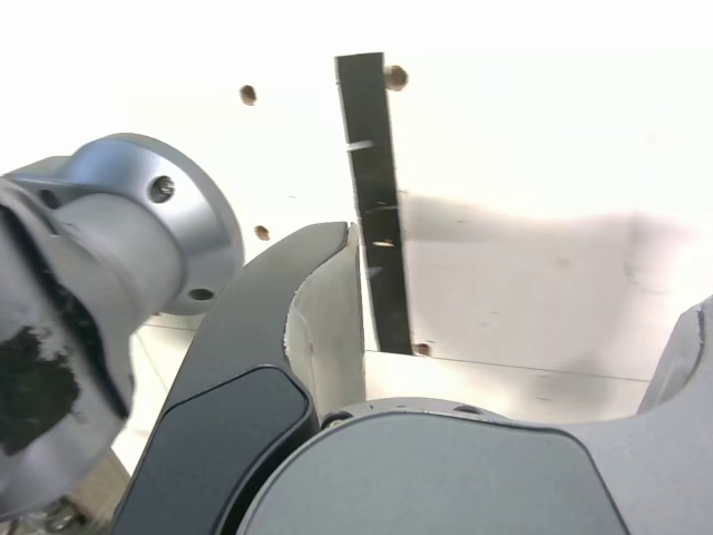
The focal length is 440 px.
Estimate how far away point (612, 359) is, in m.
0.20
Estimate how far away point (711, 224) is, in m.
0.16
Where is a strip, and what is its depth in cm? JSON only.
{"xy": [373, 190], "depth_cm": 19.3}
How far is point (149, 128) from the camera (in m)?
0.21
